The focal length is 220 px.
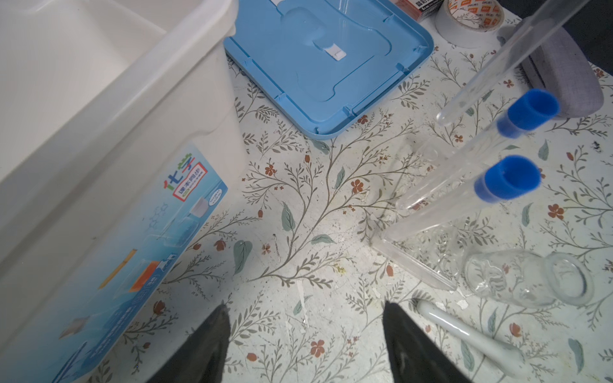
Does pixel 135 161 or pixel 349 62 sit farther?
pixel 349 62

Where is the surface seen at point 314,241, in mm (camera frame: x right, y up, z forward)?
(8, -52, 239)

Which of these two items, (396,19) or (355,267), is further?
(396,19)

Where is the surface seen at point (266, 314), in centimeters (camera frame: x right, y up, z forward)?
(-4.0, -11.4, 21.6)

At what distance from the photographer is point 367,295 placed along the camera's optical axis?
8.81 inches

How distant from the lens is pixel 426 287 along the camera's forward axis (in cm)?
22.8

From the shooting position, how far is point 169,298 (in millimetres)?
217

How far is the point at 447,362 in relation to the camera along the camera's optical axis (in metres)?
0.064

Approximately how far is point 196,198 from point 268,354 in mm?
151

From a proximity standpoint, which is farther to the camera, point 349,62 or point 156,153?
point 349,62

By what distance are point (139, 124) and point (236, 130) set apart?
9.4cm

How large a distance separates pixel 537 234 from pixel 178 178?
1.219 feet

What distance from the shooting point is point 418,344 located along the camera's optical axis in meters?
0.069

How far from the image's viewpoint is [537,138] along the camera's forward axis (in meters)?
0.288

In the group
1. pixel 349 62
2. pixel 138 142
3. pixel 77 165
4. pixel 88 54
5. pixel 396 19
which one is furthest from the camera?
pixel 396 19

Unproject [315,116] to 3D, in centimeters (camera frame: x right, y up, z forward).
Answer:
(1.2, 9.0, 28.2)

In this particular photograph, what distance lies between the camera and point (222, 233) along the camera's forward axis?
0.238m

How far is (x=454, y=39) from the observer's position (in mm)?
332

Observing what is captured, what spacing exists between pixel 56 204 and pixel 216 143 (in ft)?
0.334

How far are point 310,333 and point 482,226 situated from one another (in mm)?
222

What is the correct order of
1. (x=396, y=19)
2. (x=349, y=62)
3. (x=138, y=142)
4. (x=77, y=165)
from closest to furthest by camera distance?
(x=77, y=165)
(x=138, y=142)
(x=349, y=62)
(x=396, y=19)

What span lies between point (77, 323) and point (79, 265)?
2.03 inches

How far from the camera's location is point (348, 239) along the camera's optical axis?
241 mm
